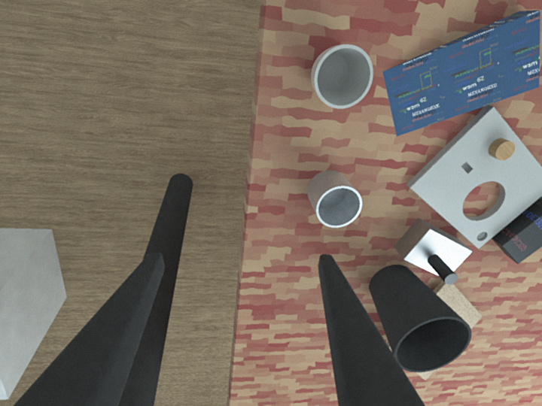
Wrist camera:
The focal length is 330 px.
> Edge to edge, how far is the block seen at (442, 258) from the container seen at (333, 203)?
~10.0cm
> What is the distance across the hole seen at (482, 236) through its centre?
~1.4cm
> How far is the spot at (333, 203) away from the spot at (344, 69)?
~13.9cm
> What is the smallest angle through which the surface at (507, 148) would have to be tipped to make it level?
~0 deg
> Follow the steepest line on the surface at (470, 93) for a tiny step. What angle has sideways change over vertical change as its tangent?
~80 deg
